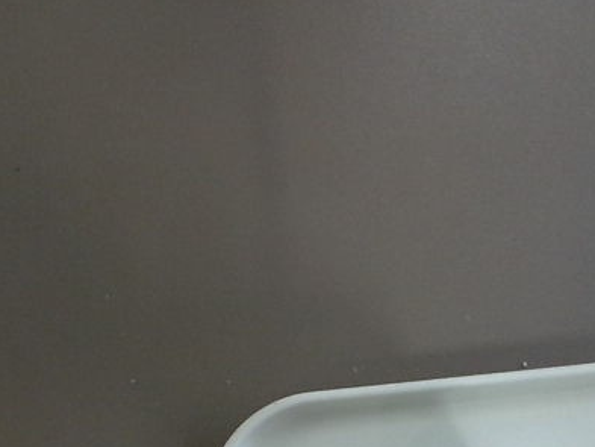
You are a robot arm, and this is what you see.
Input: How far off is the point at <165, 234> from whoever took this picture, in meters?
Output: 0.232
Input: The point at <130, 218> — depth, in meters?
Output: 0.232
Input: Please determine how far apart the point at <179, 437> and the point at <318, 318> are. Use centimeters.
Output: 5.9
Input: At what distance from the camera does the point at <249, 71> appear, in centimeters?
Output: 24.2
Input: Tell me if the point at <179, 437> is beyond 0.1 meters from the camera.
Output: yes
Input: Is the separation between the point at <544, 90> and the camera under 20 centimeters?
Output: no
